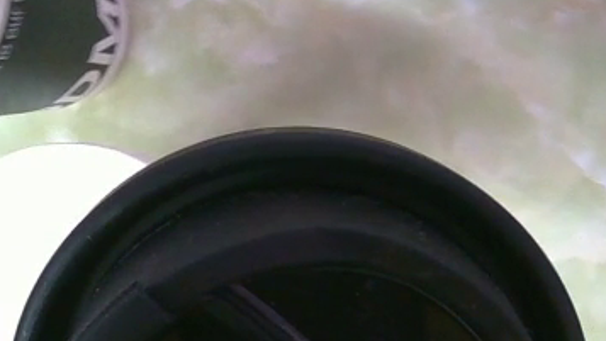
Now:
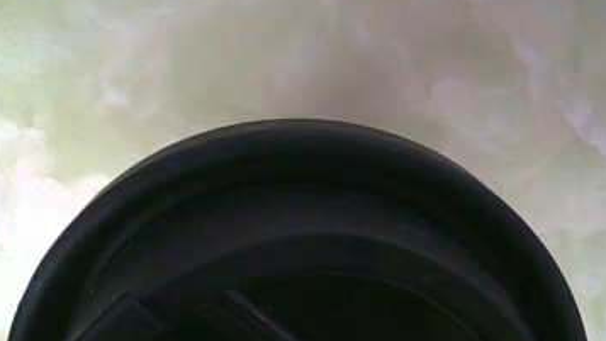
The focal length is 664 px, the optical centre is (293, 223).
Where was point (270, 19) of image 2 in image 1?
[320, 89]
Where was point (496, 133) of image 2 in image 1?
[510, 175]
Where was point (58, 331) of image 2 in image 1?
on the gripper
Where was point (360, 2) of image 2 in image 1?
[390, 73]
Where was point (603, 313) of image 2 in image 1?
out of view
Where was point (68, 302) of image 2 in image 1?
on the gripper
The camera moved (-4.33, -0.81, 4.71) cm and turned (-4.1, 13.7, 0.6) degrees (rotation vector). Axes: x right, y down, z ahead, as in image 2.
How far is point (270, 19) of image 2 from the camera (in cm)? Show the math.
Match in image 1: (320, 89)
Lens distortion: small
Without the rotation = (320, 89) rotated by (4.1, -13.7, -0.6) degrees = (157, 36)
Disparity in x = 157 − 270 = -113 px
Pixels from centre = 157 − 293 = -136 px
Depth = (focal length × move right − pixels from centre × move ahead) / disparity = (664 × (-4.33) − (-136) × 4.71) / (-113) = (-2875.12 − (-640.56)) / (-113) = -2234.56 / (-113) = 19.8 cm
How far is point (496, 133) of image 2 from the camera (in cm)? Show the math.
Match in image 1: (510, 175)
Lens distortion: small
Without the rotation = (510, 175) rotated by (4.1, -13.7, -0.6) degrees = (344, 129)
Disparity in x = 344 − 496 = -152 px
Pixels from centre = 344 − 293 = 51 px
Depth = (focal length × move right − pixels from centre × move ahead) / disparity = (664 × (-4.33) − 51 × 4.71) / (-152) = (-2875.12 − 240.21) / (-152) = -3115.33 / (-152) = 20.5 cm
